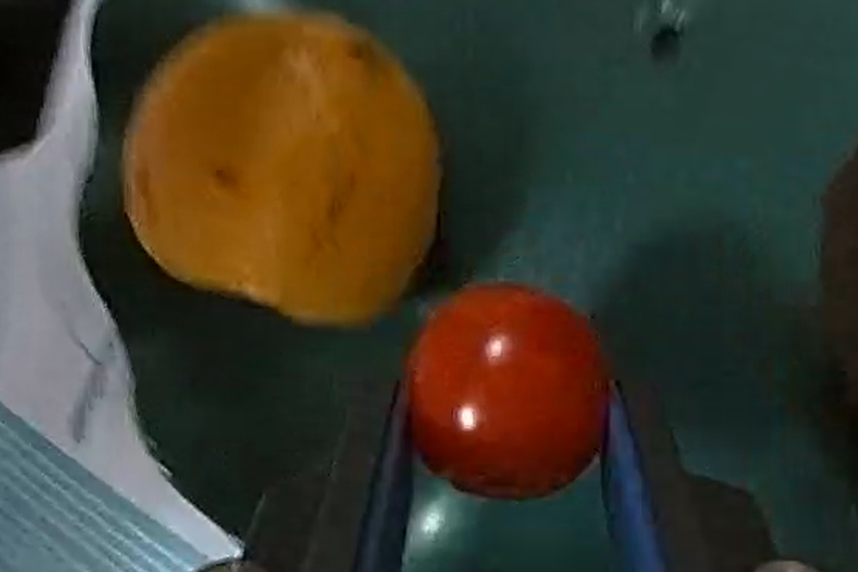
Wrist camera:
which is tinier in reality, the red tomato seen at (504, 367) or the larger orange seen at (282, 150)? red tomato
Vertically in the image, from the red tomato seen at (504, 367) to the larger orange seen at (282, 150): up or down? up
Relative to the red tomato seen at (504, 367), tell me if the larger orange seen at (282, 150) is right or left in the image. left
